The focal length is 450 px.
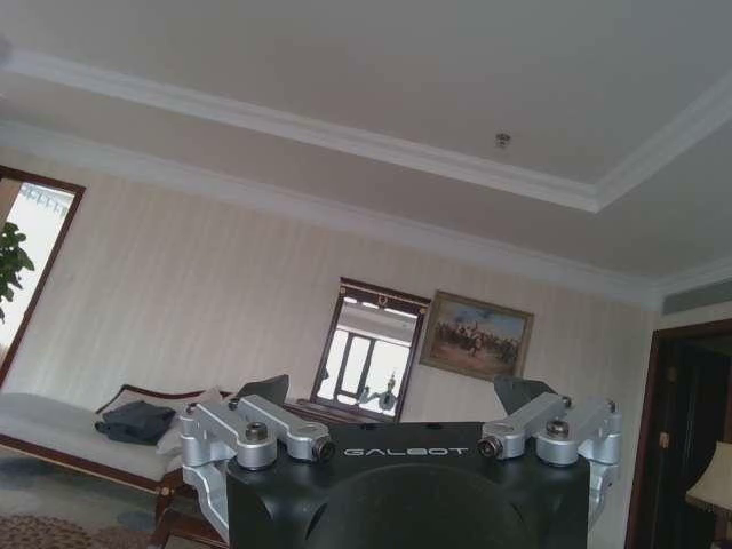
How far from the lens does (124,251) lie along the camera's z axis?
11.987ft

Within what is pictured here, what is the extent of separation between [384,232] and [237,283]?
1.262 meters

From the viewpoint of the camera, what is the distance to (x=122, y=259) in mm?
3640

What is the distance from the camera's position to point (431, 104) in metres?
2.339

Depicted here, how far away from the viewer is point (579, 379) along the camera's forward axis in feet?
11.468

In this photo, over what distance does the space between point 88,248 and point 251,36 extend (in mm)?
2453

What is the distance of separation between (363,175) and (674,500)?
124.01 inches

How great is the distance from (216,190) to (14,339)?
6.363ft

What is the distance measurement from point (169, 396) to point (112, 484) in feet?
2.169

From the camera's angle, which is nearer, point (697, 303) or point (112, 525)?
point (112, 525)

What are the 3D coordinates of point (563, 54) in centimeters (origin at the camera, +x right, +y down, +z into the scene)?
(79.2, -92.2, 181.8)

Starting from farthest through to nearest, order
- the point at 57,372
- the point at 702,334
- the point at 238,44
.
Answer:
the point at 57,372 → the point at 702,334 → the point at 238,44

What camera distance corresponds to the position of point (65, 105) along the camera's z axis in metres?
3.147

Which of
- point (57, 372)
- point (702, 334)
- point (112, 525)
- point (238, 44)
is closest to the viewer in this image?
point (238, 44)

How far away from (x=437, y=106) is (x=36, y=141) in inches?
135.54

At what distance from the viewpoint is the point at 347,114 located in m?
2.617

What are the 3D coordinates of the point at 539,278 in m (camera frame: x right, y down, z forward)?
(1.390, -0.022, 3.663)

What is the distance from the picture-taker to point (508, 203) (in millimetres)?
2938

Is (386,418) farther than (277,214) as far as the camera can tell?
No

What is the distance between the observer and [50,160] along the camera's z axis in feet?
12.459

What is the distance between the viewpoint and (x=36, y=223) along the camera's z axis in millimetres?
3782

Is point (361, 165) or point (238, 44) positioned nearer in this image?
point (238, 44)

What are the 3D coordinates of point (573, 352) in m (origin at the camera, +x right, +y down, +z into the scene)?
(1.615, 0.563, 3.539)
